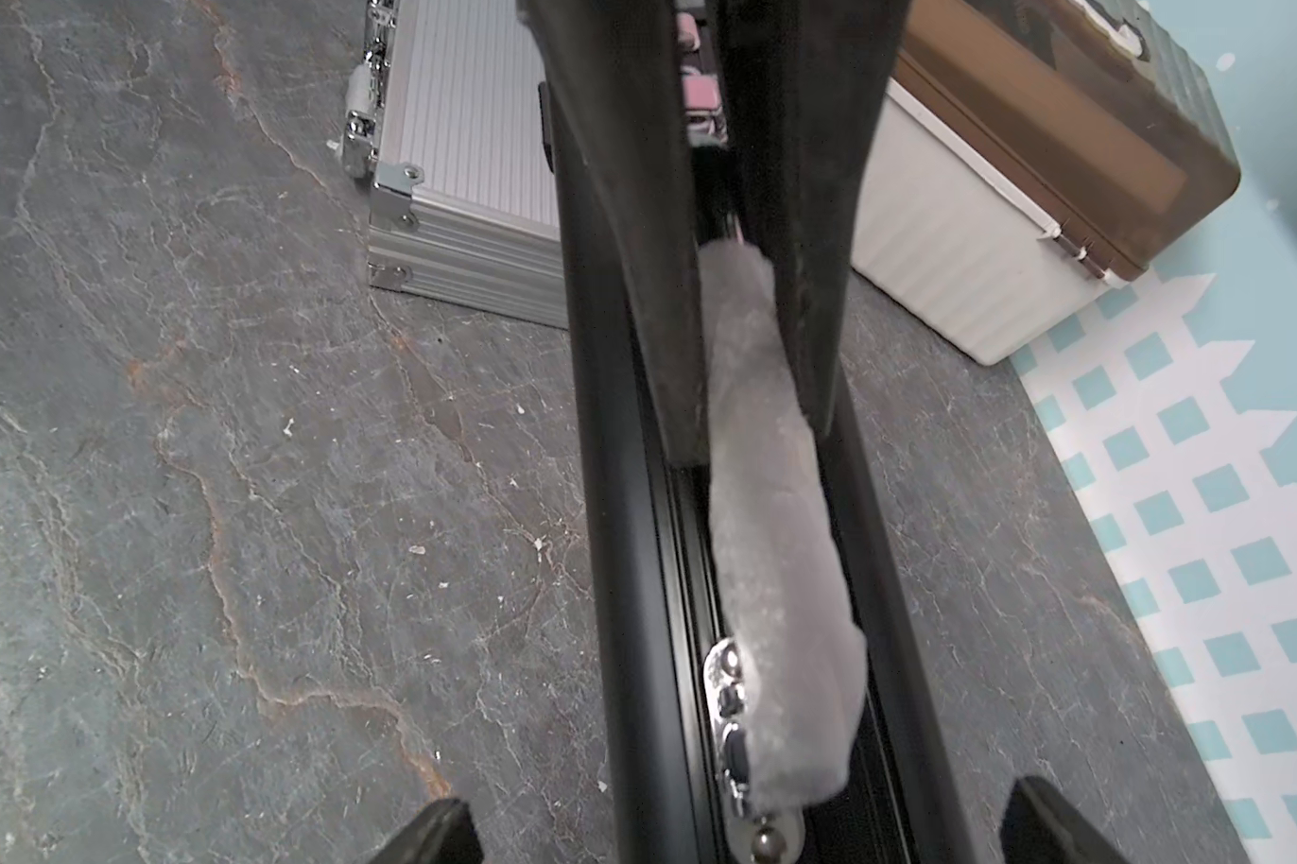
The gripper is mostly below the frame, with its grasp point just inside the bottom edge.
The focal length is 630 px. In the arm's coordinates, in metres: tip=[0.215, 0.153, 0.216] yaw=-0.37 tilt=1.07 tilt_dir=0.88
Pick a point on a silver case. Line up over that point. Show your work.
Silver case: at (461, 182)
Going straight down, the gripper lands at: (471, 862)
Gap right in the image ~ -0.069 m
Gap up in the image ~ 0.264 m
Image right, in the arm's axes = (cos(yaw), sin(yaw)) = (cos(-0.37), sin(-0.37)) = (0.932, -0.362)
Image up, in the arm's axes = (-sin(yaw), cos(yaw)) = (0.362, 0.932)
Move = gap right * image right + gap up * image up = -0.069 * (0.932, -0.362) + 0.264 * (0.362, 0.932) = (0.031, 0.271) m
New position = tip + move = (0.215, 0.153) + (0.031, 0.271) = (0.246, 0.424) m
Length of the move = sqrt(0.031**2 + 0.271**2) = 0.273 m
Lined up before the move (within 0.02 m)? 0.273 >= 0.02, so no
